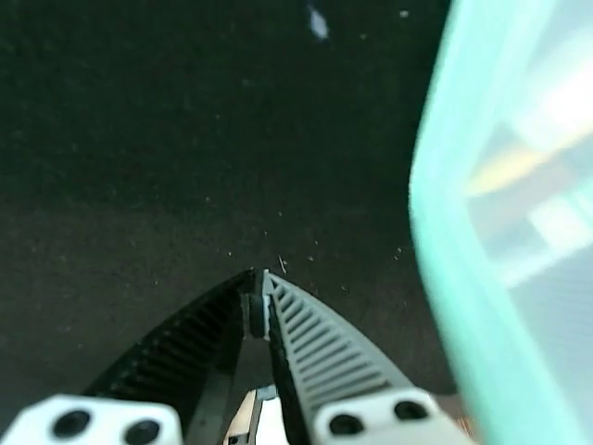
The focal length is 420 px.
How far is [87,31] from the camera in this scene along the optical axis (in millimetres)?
107

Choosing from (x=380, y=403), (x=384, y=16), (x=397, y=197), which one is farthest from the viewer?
(x=397, y=197)

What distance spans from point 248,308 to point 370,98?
0.231 feet

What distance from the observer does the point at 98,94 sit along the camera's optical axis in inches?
4.66

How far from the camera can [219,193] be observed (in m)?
0.14

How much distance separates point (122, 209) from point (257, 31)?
0.08 m

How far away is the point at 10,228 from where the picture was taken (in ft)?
0.49

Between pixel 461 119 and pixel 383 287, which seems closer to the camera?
pixel 461 119

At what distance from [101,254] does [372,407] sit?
12.3cm

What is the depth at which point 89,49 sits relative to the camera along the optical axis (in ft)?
0.36

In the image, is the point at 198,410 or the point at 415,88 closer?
the point at 198,410

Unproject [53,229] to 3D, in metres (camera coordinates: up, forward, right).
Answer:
(-0.004, 0.151, -0.087)

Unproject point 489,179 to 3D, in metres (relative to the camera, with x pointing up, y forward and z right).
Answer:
(0.013, 0.144, 0.066)

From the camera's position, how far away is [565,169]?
143mm

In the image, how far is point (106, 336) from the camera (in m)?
0.19

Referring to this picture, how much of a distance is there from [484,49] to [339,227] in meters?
0.07

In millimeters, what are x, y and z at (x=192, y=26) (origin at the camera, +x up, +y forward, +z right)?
(49, 108, -27)

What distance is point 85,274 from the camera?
167 millimetres

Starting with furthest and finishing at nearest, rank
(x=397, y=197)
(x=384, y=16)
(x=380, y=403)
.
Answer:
(x=397, y=197), (x=384, y=16), (x=380, y=403)

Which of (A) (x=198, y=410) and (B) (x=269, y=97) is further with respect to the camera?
(B) (x=269, y=97)

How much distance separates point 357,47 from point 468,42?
0.099 feet

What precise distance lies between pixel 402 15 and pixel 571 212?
0.10 metres

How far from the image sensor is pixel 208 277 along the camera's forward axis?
0.563ft
